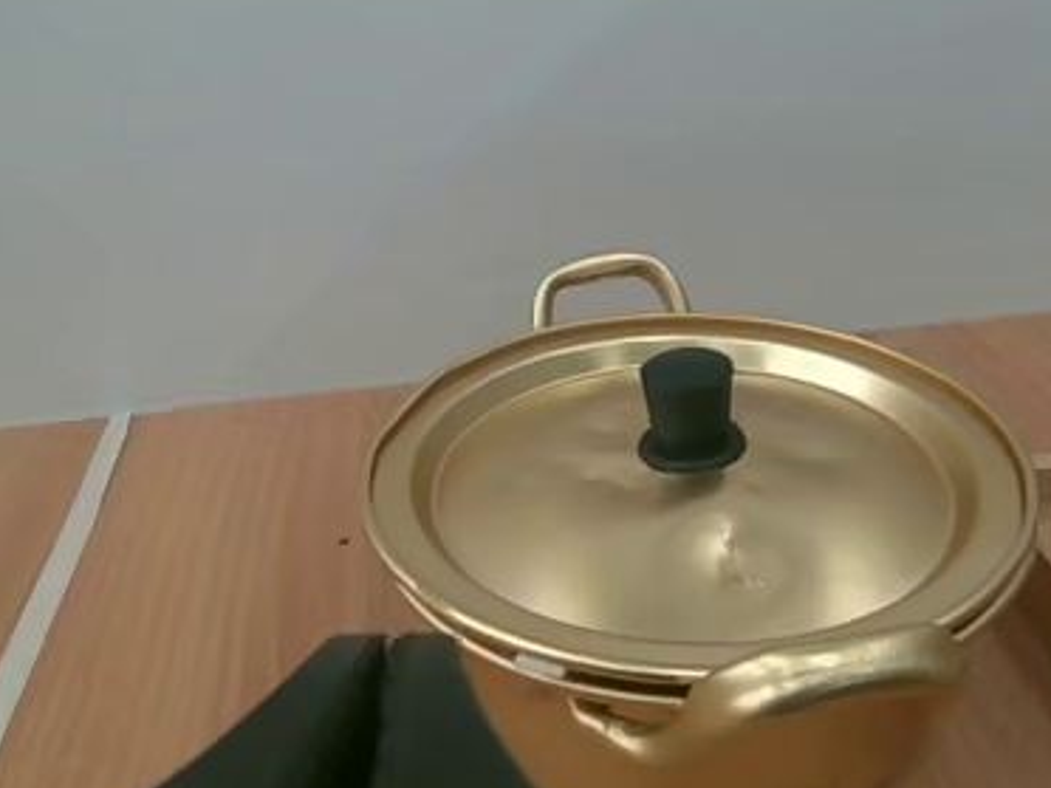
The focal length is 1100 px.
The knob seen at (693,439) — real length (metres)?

0.030 metres.

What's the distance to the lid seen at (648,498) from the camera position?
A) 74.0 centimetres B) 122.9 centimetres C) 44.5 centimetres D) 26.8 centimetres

D

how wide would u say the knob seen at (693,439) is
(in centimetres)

2.0 centimetres.

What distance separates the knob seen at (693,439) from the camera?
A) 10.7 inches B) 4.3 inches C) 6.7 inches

A

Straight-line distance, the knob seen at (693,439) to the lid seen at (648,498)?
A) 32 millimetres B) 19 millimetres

B

